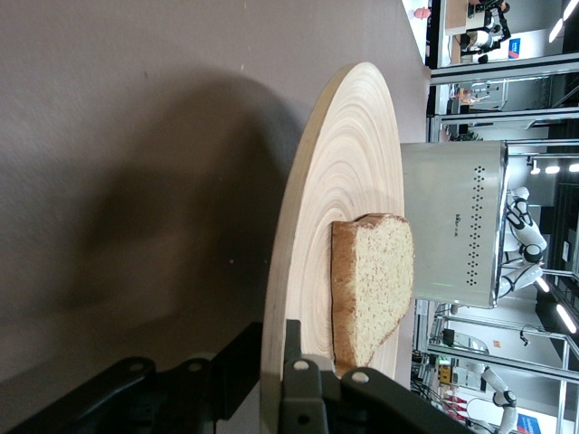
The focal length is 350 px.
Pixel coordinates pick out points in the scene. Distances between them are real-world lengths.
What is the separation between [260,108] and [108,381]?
0.177 metres

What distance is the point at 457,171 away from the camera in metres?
0.501

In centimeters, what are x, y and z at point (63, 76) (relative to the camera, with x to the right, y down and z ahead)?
(-7.7, -4.8, 11.6)

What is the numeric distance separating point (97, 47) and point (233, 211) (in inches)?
4.17

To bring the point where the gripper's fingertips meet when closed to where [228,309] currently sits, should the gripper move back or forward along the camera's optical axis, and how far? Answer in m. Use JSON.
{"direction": "forward", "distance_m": 0.044}

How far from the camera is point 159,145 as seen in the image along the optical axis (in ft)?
0.508

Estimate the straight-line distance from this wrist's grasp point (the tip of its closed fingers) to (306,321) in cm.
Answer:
3.2

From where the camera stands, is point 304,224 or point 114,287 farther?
point 304,224

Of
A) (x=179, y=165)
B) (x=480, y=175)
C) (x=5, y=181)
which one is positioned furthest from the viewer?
(x=480, y=175)

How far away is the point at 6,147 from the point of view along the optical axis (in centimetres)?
10.3

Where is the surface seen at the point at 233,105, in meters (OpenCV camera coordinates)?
(-0.034, -0.067, 0.202)

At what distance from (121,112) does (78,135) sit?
0.021 metres

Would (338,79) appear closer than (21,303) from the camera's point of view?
No

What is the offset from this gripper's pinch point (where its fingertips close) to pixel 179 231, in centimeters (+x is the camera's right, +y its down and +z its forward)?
(-4.4, -5.7, 0.4)

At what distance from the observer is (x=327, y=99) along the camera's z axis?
6.20 inches

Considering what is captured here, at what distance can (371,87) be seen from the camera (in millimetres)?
224

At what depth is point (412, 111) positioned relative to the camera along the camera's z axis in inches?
33.19

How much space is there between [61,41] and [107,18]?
0.073 feet

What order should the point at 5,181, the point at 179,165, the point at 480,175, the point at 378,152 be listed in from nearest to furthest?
the point at 5,181 < the point at 179,165 < the point at 378,152 < the point at 480,175

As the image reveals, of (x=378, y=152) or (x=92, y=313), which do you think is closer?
(x=92, y=313)

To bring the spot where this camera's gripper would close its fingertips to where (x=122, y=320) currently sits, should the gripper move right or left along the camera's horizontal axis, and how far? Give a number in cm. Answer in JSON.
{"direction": "left", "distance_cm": 5.9}

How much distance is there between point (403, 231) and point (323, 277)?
0.106 meters

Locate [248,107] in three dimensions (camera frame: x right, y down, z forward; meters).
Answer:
(-0.027, -0.070, 0.216)

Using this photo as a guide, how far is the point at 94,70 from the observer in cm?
12.6

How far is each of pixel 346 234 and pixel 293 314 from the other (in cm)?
7.1

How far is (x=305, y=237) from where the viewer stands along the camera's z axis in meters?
0.178

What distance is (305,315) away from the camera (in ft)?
0.620
